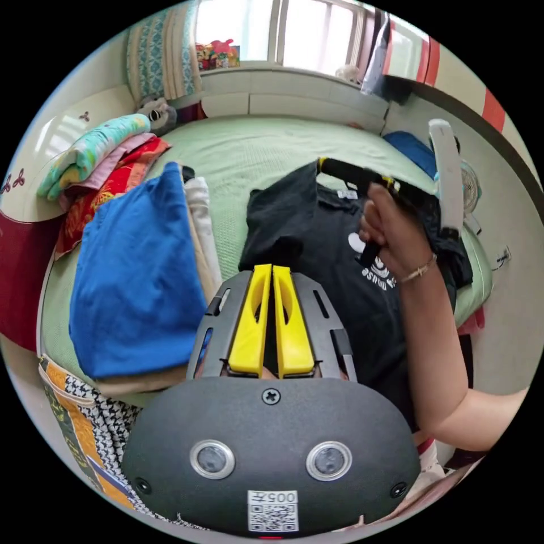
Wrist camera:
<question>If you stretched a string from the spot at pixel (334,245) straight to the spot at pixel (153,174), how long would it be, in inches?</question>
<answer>Best guess: 29.1 inches.</answer>
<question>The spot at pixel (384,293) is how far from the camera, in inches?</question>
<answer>I'd say 11.4 inches.</answer>
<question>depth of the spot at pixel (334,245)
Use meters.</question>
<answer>Approximately 0.339 meters.</answer>
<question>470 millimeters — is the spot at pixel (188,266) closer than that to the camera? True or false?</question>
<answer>true</answer>
